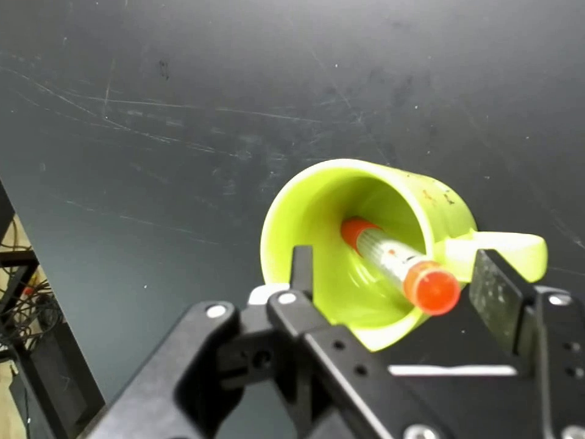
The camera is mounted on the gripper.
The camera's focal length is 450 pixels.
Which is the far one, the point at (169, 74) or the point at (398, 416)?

The point at (169, 74).

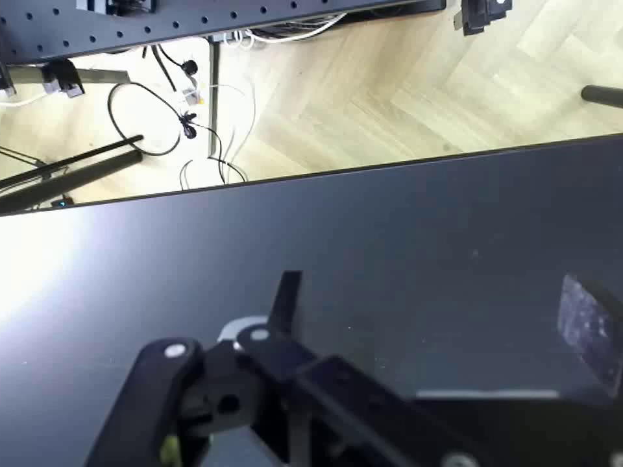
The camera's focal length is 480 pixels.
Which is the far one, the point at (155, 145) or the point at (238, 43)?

The point at (155, 145).

